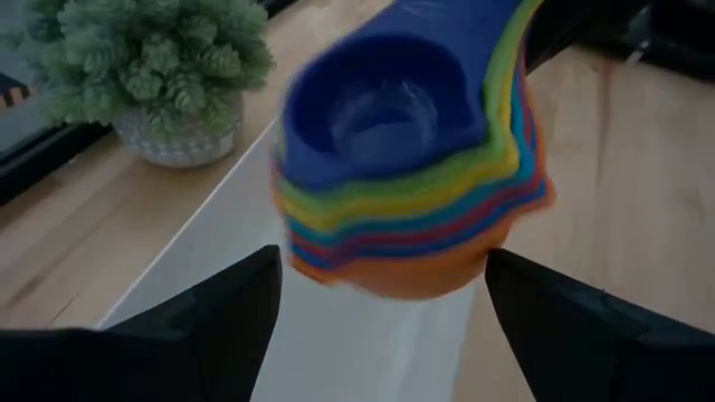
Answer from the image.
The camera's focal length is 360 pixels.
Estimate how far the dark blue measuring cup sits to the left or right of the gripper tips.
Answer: About 4 mm left, I think.
